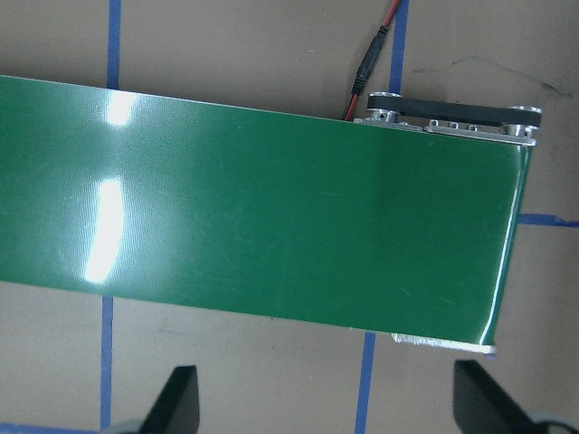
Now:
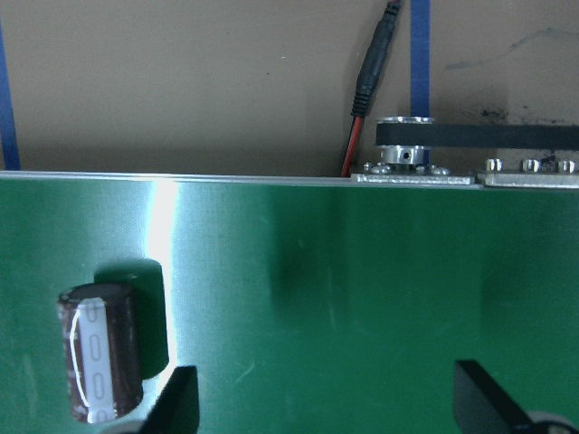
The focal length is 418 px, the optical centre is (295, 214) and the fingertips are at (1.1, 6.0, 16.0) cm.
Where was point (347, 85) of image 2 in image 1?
[350, 74]
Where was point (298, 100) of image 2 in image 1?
[318, 79]
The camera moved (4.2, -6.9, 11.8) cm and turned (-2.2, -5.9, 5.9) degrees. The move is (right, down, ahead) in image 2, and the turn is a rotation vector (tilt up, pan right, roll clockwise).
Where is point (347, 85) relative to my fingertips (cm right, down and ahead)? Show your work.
Match in image 1: (350, 74)
Lens distortion: small
Corrected for the turn = (350, 74) rotated by (2.2, 5.9, -5.9) degrees = (379, 46)
Parallax in y = 46 − 85 = -39 px
Pixels from centre = 46 − 214 = -168 px
Depth = (focal length × move down − pixels from centre × move ahead) ÷ parallax = (418 × (-6.9) − (-168) × 11.8) ÷ (-39) = (-2884.2 − (-1982.4)) ÷ (-39) = -901.8 ÷ (-39) = 23.1 cm
Right of the camera = (x − centre x) × depth ÷ focal length = (347 − 295) × 23.1 ÷ 418 = 2.9 cm
Down from the camera = (y − centre y) × depth ÷ focal length = (85 − 214) × 23.1 ÷ 418 = -7.1 cm
From the fingertips = (right, down, depth) − fingertips = (2.9, -7.1, 23.1) − (1.1, 6.0, 16.0) = (1.8, -13.1, 7.1) cm
Between the fingers? no
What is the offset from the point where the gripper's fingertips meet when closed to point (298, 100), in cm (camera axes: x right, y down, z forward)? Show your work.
Match in image 1: (318, 79)
Lens distortion: small
Corrected for the turn = (318, 79) rotated by (2.2, 5.9, -5.9) degrees = (347, 56)
Parallax in x = 347 − 298 = 49 px
Pixels from centre = 347 − 295 = 52 px
Depth = (focal length × move right − pixels from centre × move ahead) ÷ parallax = (418 × 4.2 − 52 × 11.8) ÷ 49 = (1755.6 − 613.6) ÷ 49 = 1142 ÷ 49 = 23.3 cm
Right of the camera = (x − centre x) × depth ÷ focal length = (298 − 295) × 23.3 ÷ 418 = 0.2 cm
Down from the camera = (y − centre y) × depth ÷ focal length = (100 − 214) × 23.3 ÷ 418 = -6.4 cm
From the fingertips = (right, down, depth) − fingertips = (0.2, -6.4, 23.3) − (1.1, 6.0, 16.0) = (-0.9, -12.4, 7.3) cm
Between the fingers? no
